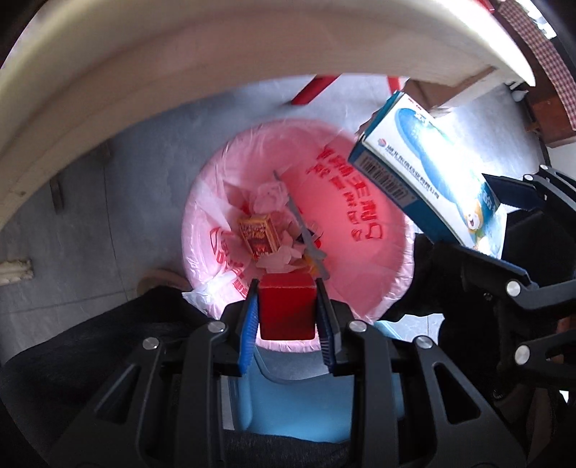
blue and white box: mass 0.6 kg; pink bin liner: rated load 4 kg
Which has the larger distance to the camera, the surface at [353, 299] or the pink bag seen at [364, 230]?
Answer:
pink bag seen at [364, 230]
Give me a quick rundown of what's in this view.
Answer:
A pink, bag-lined bin sits on a grey tiled floor with some rubbish inside it. Black gripper parts come in from the bottom and right, with a blue and white box by the right-hand one and a red block between the two blue-tipped jaws at the bottom. A pale curved edge runs across the top.
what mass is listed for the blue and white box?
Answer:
The blue and white box is listed at 0.6 kg.
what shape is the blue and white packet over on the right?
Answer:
Rectangular box shape
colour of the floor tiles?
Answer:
Grey
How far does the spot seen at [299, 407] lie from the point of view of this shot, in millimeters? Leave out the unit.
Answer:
238
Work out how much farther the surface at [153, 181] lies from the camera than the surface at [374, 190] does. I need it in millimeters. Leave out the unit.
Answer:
179
